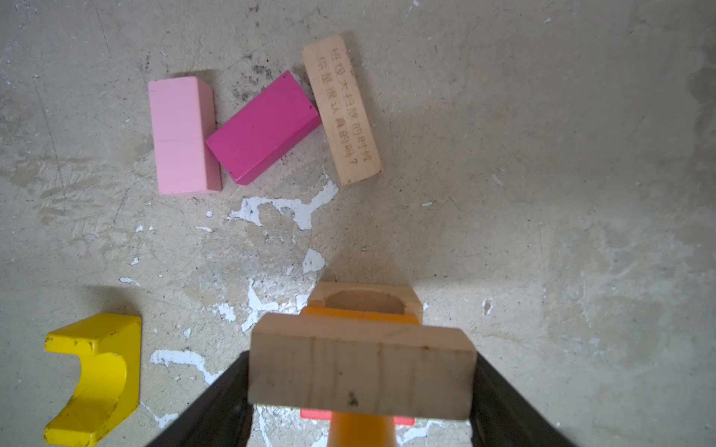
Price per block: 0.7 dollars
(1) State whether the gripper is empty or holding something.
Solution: Holding something
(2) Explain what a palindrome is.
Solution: A palindrome is a word or phrase that reads the same forwards and backwards.
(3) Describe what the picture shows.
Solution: A gripper holds a wooden block above a worn grey surface, with pink, magenta, wooden and yellow blocks lying around.
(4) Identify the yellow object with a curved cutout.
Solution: It is a yellow arch-shaped toy block.
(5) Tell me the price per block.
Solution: 0.7 dollars
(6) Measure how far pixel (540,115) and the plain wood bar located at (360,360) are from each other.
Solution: It comes to 16.4cm.
